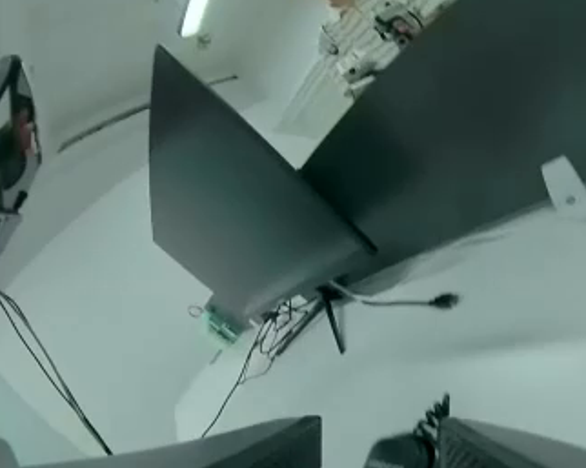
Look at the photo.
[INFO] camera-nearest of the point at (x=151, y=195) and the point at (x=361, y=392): the point at (x=361, y=392)
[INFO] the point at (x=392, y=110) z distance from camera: 32 centimetres
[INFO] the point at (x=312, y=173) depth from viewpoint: 48 centimetres
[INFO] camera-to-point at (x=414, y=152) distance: 33 centimetres
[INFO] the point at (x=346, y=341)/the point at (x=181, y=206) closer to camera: the point at (x=346, y=341)
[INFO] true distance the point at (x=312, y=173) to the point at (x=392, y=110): 19 centimetres
